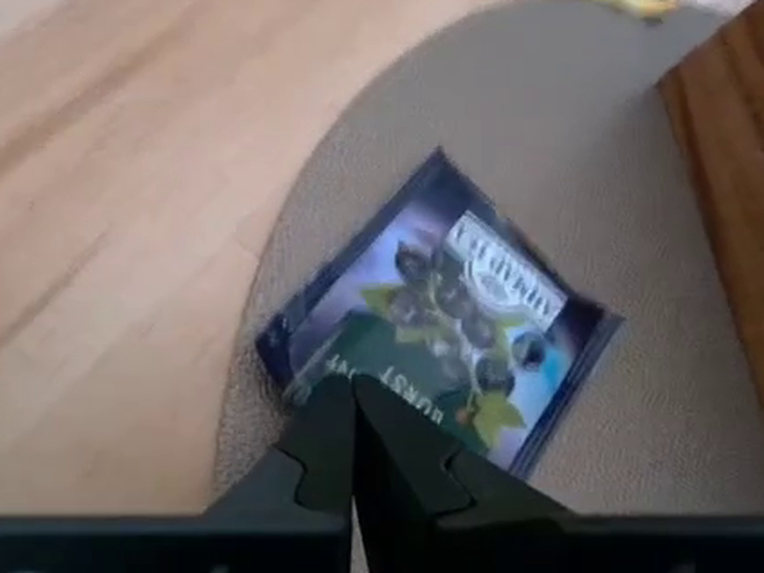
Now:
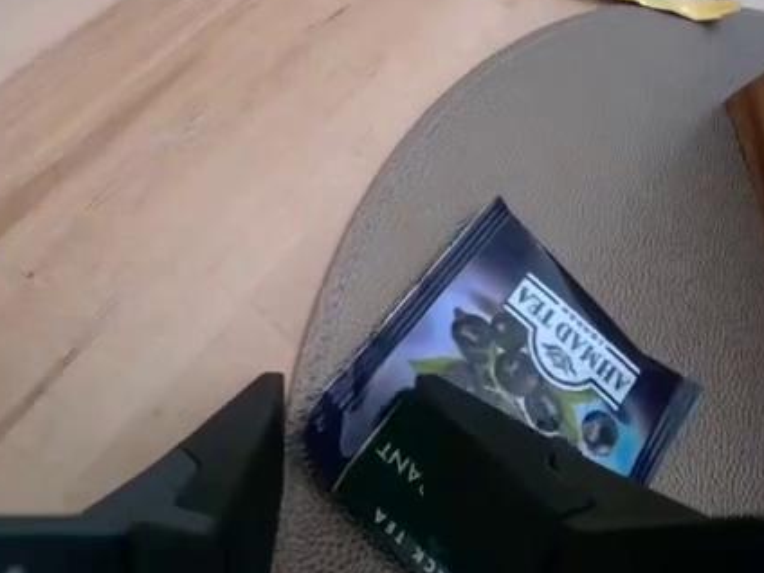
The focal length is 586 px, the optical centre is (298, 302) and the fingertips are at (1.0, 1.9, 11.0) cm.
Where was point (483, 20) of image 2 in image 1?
[448, 5]
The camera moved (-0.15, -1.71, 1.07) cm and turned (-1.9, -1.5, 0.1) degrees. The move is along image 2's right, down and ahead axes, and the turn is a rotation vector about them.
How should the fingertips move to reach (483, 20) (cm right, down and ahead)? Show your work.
Match in image 1: (448, 5)
Lens distortion: small
Without the rotation = (448, 5) rotated by (1.9, 1.5, -0.1) degrees = (467, -22)
Disparity in y = -22 - 20 = -42 px
Pixels from centre = -22 - 302 = -324 px
Depth = (focal length * move down - pixels from centre * move ahead) / disparity = (586 * (-1.71) - (-324) * 1.07) / (-42) = (-1002.06 - (-346.68)) / (-42) = -655.38 / (-42) = 15.6 cm
Right of the camera = (x - centre x) * depth / focal length = (483 - 298) * 15.6 / 586 = 4.9 cm
Down from the camera = (y - centre y) * depth / focal length = (20 - 302) * 15.6 / 586 = -7.5 cm
Offset = (right, down, depth) - fingertips = (4.9, -7.5, 15.6) - (1.0, 1.9, 11.0) = (3.9, -9.4, 4.6) cm
Between the fingers? no
